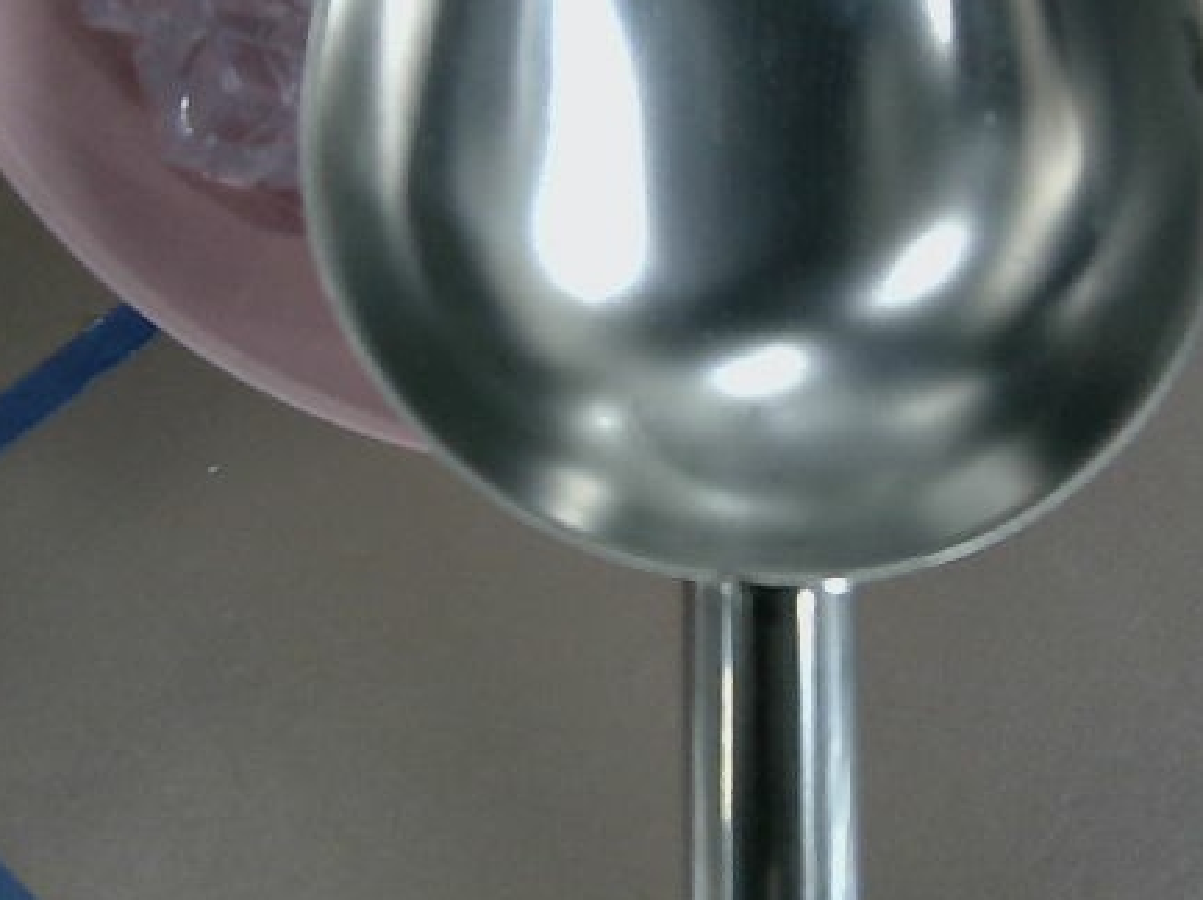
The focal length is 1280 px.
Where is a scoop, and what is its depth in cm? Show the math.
Location: (765, 206)
Edges: (337, 305), (1198, 305)
Span in the image = 1198 - 337 = 861 px
Actual span ~ 10.2 cm
Distance from the camera = focal length * actual span / span in the image = 1280 * 10.2 / 861 = 15.2 cm
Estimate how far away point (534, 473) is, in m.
0.131
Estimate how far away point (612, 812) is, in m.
0.299
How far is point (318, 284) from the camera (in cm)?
20.9
